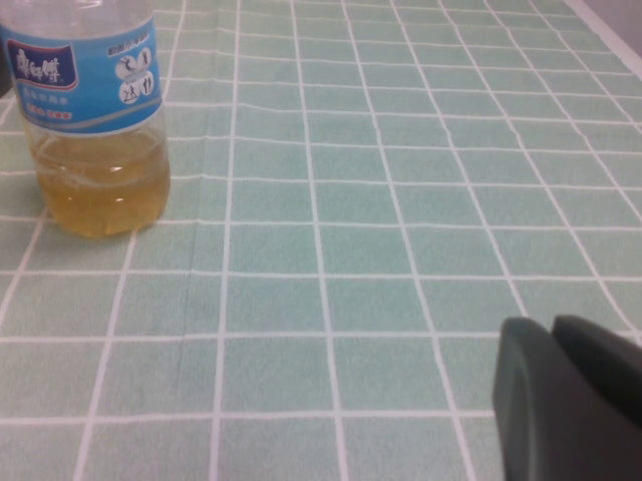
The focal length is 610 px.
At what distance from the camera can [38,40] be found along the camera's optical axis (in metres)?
0.207

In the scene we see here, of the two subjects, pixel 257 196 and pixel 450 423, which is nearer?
pixel 450 423

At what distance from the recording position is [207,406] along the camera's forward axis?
0.665 ft

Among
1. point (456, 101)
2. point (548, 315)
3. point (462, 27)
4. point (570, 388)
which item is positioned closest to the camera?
point (570, 388)

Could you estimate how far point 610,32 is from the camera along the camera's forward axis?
1.583 ft

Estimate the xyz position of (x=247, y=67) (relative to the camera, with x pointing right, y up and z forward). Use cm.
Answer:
(-4.7, 12.0, 39.5)

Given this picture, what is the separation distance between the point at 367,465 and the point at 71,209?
0.155 m

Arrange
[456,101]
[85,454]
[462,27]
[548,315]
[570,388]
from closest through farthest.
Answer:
[570,388] < [85,454] < [548,315] < [456,101] < [462,27]

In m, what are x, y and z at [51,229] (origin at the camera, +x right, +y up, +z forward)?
(-0.114, 0.010, 0.262)

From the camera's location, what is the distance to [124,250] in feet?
0.842

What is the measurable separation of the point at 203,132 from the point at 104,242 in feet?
0.324

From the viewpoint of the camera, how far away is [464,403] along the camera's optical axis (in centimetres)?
21.1

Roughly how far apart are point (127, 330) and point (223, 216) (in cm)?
7.5

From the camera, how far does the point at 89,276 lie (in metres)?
0.244

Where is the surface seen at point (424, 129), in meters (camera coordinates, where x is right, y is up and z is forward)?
(0.061, 0.072, 0.352)

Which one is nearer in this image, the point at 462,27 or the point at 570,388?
the point at 570,388

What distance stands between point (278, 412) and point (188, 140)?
175 millimetres

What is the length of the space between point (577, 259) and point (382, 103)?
0.512ft

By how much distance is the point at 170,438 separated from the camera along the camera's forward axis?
0.193 m

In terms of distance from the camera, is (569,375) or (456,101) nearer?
(569,375)

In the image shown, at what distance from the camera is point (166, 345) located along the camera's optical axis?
0.220m

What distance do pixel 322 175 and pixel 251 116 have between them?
0.069 meters

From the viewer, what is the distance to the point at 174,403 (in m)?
0.202
